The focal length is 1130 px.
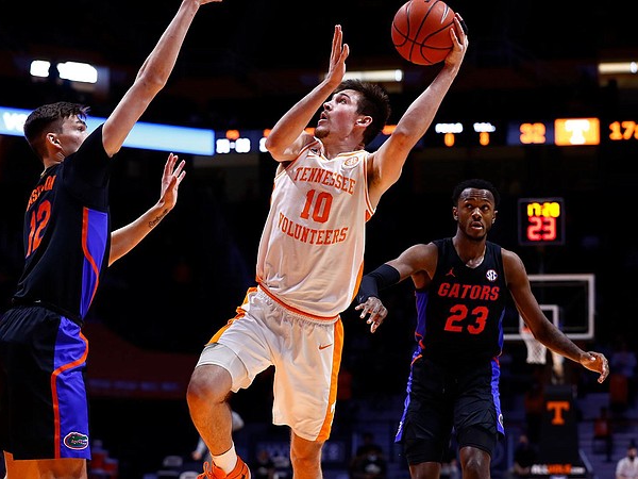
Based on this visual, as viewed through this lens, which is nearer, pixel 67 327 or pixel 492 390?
pixel 67 327

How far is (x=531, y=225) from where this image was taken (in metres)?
16.6

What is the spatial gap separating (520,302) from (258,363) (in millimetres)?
2260

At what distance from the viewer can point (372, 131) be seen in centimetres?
692

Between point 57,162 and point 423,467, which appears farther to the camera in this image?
point 423,467

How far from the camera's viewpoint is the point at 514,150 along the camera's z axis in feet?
107

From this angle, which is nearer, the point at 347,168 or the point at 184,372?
the point at 347,168

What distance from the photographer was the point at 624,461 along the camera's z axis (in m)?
17.3

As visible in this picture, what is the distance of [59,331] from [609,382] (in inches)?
710

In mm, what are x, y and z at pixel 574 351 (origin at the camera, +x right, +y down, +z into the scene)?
(1688, 741, 7471)

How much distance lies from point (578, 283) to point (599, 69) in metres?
15.6

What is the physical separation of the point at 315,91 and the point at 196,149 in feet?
64.7

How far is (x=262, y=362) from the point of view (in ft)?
20.9

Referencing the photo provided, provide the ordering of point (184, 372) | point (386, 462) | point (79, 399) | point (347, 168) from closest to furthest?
point (79, 399), point (347, 168), point (386, 462), point (184, 372)

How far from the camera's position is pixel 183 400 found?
24.5 metres

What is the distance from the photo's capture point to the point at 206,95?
3275 centimetres

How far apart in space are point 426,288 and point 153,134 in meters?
18.7

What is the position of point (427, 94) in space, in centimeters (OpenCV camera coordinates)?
(63, -84, 659)

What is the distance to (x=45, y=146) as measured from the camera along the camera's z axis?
6.10 metres

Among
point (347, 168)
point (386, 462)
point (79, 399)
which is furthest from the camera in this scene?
point (386, 462)

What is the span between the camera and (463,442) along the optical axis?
7.21 metres

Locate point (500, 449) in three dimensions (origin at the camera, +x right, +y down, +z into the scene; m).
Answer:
(3.04, 3.52, 18.99)

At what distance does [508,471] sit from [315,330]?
1223 centimetres
